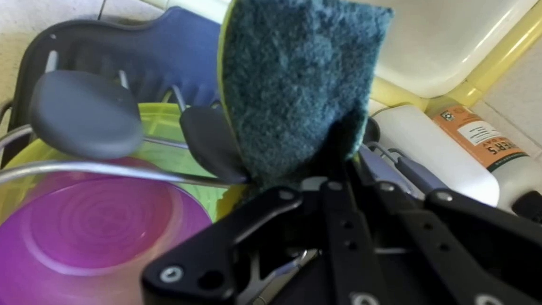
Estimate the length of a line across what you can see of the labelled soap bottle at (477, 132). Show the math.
Actual size ≈ 13.2 cm
Edge pixels: (452, 99), (524, 193)
Size in pixels = √((524 - 452)² + (193 - 99)²) = 118 px
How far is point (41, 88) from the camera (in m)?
0.135
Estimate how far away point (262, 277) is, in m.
0.111
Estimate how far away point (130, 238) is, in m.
0.251
